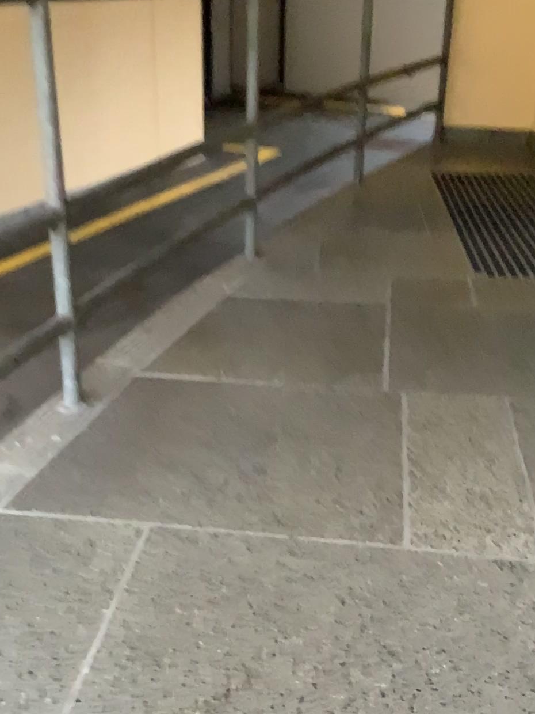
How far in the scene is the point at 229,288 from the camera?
3012 mm

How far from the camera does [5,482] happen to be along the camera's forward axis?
185 cm

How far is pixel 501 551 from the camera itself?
1.66 m

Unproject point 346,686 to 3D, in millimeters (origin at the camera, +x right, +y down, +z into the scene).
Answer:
(114, 476, 1338)

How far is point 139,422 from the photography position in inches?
82.8

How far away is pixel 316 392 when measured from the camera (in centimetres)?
227

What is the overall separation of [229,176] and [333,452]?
51.4 inches

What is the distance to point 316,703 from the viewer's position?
1305 millimetres

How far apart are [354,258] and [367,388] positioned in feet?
3.82

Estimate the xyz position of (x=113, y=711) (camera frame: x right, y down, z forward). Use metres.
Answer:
(-0.22, 0.50, 1.28)

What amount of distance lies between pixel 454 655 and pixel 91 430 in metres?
0.98

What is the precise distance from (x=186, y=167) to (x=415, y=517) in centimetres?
134

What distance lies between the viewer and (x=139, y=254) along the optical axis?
249 cm

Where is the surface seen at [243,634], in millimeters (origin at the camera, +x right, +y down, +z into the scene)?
(-39, 434, 1442)

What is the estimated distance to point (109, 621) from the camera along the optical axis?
1466 millimetres

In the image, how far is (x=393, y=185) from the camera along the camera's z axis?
14.0 ft

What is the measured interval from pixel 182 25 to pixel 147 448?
1.20m
